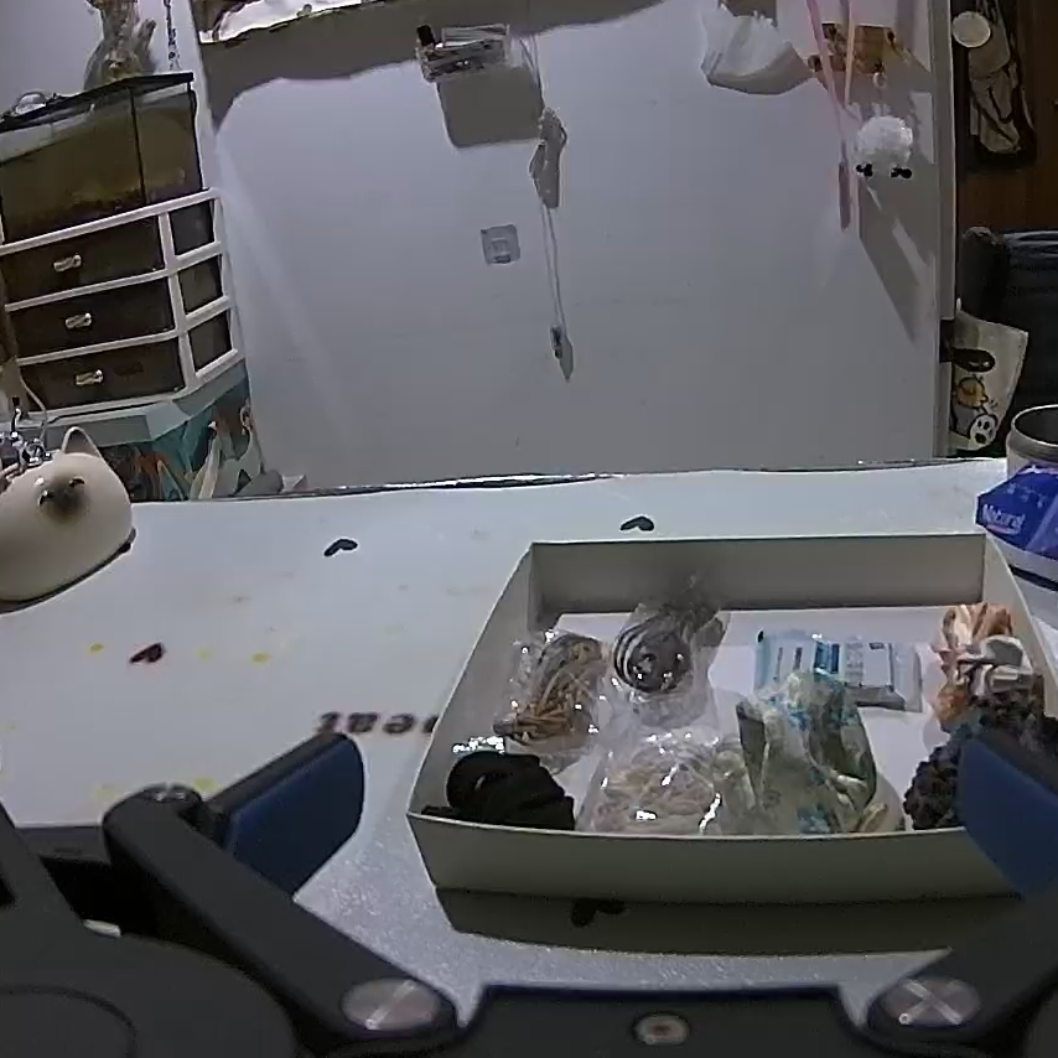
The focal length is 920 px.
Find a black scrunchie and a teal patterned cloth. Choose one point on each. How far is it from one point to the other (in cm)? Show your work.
Black scrunchie: pixel (507, 792), depth ≈ 43.3 cm
Teal patterned cloth: pixel (804, 742), depth ≈ 41.7 cm
Difference in the image plane ≈ 14.5 cm
Depth difference = 43.3 − 41.7 = 1.6 cm
Total distance = √(difference in the image plane² + depth difference²) = √(14.5² + 1.6²) = 14.6 cm
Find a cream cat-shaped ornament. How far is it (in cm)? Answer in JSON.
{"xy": [42, 525], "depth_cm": 70.3}
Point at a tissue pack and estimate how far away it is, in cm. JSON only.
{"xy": [1057, 520], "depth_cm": 61.9}
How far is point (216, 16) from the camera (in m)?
1.167
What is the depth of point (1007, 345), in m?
1.439
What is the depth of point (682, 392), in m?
1.460
